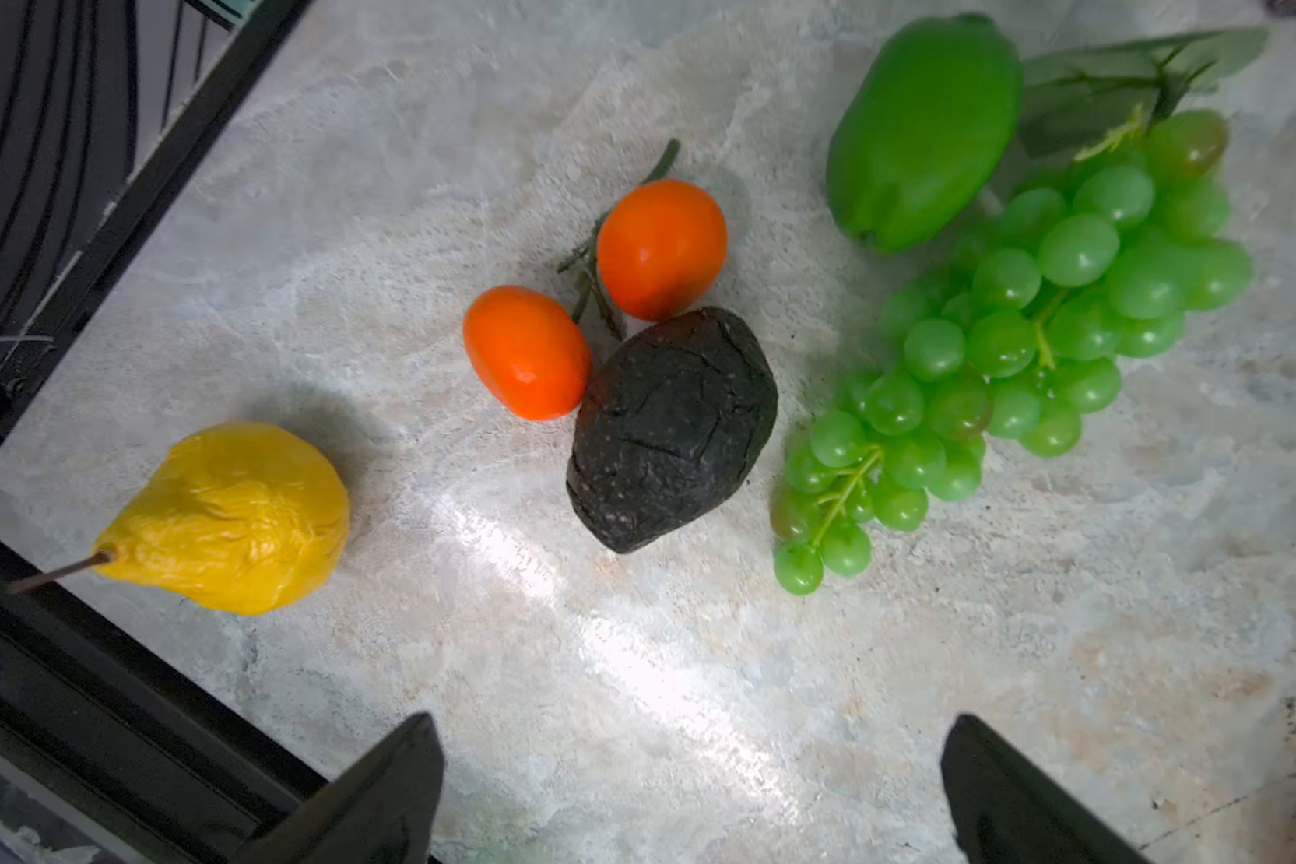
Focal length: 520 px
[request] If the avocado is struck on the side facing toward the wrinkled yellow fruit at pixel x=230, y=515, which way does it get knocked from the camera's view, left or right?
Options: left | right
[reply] right
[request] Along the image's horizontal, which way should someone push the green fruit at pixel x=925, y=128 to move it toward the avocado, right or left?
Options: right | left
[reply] left
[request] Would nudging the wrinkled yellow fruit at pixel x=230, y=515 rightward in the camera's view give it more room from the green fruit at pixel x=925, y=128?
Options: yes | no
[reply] no
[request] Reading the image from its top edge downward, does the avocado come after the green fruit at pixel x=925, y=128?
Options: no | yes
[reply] yes
